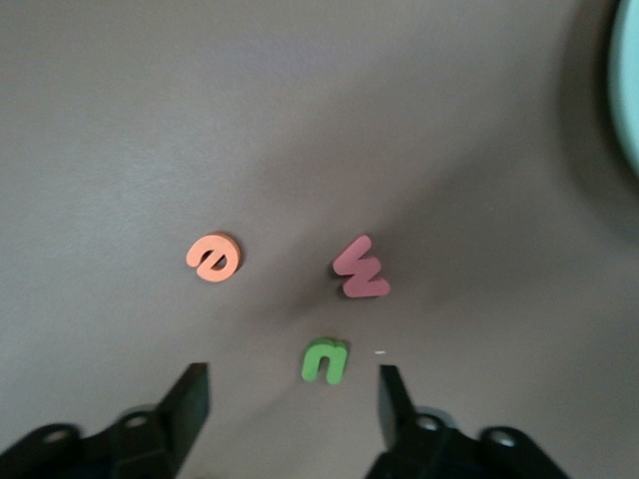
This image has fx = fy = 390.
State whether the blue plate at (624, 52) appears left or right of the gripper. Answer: Right.
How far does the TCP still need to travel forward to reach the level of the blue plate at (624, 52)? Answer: 0.037 m.
